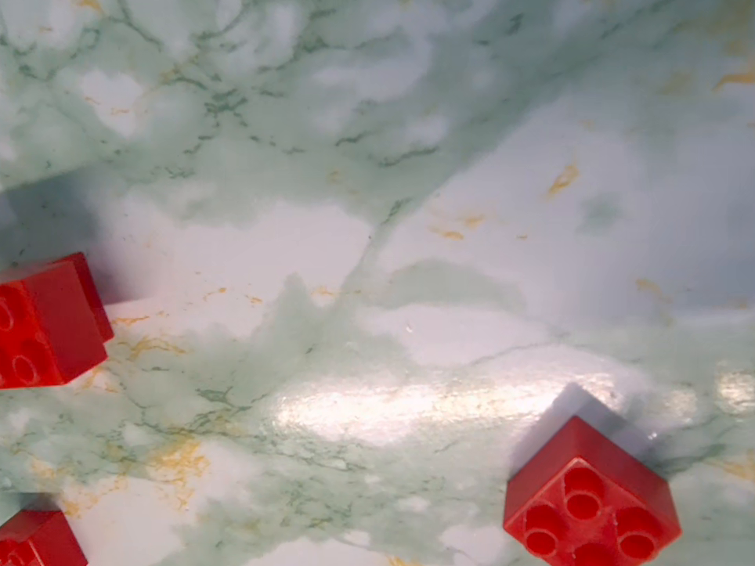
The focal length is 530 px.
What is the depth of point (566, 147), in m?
0.12
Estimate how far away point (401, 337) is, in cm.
15.4
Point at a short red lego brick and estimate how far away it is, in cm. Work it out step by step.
Pixel: (591, 514)
Edges: (550, 565), (634, 457)
Apparent size = sqrt((634 - 550)^2 + (565 - 457)^2) = 137 px
Physical size ≈ 3.5 cm
Distance = focal length * physical size / apparent size = 530 * 3.5 / 137 = 13.5 cm
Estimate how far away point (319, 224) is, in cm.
14.9
